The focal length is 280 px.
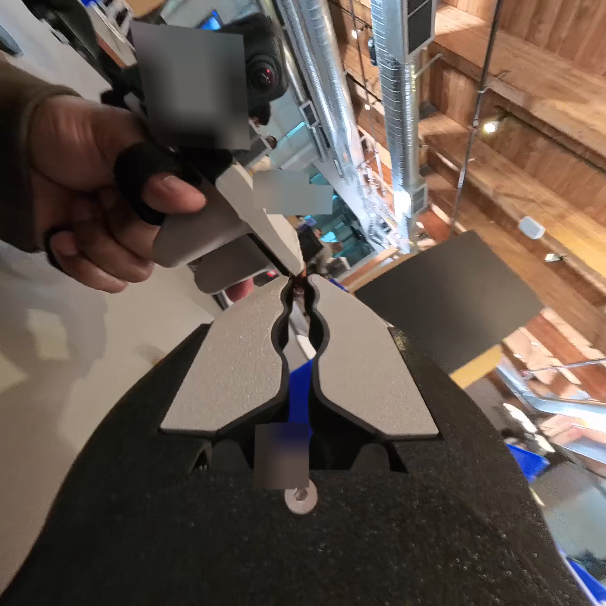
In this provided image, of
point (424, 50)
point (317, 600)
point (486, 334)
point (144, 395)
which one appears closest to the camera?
point (317, 600)

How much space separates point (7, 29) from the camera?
13.50 inches

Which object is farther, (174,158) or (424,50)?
(424,50)

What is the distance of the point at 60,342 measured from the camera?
0.17 metres

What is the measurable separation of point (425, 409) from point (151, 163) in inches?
5.56

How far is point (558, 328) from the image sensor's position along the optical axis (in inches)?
182.25

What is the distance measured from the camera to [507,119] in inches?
119.08

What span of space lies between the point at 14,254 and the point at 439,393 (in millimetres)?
250

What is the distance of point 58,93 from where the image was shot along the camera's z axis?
14.1cm

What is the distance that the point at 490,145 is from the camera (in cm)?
348.2

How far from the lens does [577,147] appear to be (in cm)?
258.3

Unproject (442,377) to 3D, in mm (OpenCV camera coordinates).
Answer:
(38, 20, 79)

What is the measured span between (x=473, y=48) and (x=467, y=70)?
16.1cm

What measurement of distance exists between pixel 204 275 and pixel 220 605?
15.9cm

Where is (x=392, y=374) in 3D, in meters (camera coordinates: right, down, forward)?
(0.025, 0.020, 0.079)

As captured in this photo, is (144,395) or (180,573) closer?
(180,573)

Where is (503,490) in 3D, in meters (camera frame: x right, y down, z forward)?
(0.039, 0.036, 0.056)

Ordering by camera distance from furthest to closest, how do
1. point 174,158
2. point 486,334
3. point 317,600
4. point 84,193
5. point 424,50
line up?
point 424,50 > point 486,334 > point 84,193 > point 174,158 > point 317,600

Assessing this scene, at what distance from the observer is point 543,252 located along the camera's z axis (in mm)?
3841

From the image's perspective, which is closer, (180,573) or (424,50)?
(180,573)

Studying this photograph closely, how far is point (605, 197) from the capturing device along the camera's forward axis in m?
2.66

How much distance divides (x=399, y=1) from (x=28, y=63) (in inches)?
114.01

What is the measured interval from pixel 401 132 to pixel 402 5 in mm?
1406
